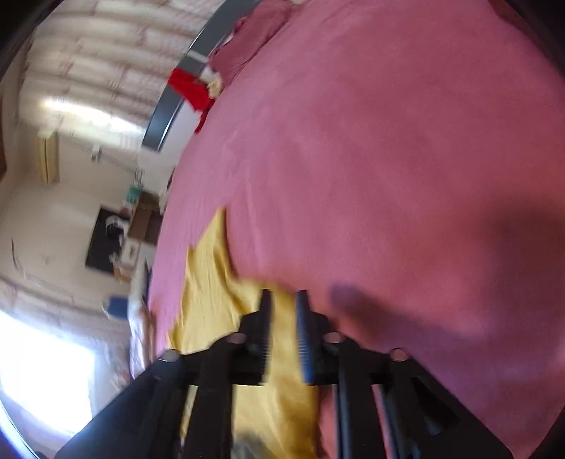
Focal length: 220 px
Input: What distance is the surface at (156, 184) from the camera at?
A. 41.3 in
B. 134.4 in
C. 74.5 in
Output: C
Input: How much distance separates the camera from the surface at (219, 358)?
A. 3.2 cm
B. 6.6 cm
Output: B
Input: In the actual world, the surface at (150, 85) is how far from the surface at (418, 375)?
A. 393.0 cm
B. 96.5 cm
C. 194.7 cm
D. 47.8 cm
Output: C
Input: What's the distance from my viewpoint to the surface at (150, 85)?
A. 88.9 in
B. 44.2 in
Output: B
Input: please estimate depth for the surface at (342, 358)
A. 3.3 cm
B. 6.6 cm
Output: B
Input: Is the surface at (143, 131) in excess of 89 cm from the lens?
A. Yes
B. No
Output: A
